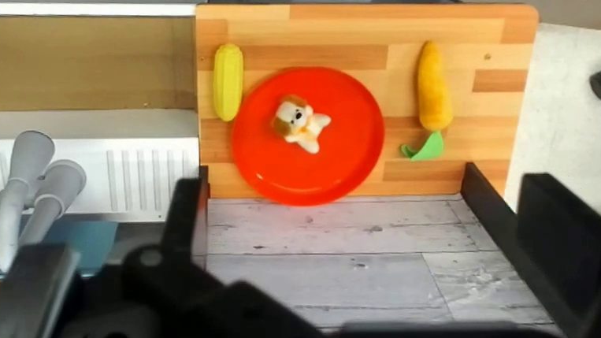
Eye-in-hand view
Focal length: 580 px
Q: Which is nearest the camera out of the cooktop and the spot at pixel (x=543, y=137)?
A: I can't find the cooktop in this picture.
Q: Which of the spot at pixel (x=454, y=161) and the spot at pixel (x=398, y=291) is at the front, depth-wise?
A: The spot at pixel (x=398, y=291), I think.
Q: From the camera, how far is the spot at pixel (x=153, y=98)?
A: About 0.770 metres from the camera.
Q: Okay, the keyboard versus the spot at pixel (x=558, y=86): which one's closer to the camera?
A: This image doesn't seem to have a keyboard in it.
